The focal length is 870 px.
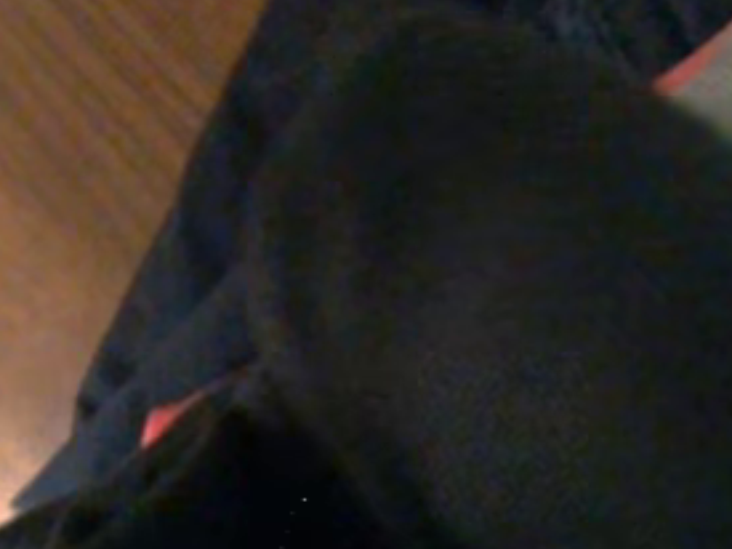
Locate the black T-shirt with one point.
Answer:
(634, 374)

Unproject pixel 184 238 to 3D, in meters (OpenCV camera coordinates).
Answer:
(-0.043, -0.008, 0.212)

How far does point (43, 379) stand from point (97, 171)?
0.056m

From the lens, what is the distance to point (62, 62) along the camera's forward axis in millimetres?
234

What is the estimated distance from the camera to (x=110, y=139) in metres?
0.230

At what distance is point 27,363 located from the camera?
0.229 meters

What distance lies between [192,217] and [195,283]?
0.054 feet

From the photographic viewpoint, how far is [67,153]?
23.2 centimetres

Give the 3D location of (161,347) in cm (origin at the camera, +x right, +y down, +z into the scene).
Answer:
(-4.7, 1.7, 20.2)

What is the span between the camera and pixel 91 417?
0.697 ft

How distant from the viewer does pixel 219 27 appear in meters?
0.226

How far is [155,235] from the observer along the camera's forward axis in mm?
225

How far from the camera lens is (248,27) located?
22.4 centimetres
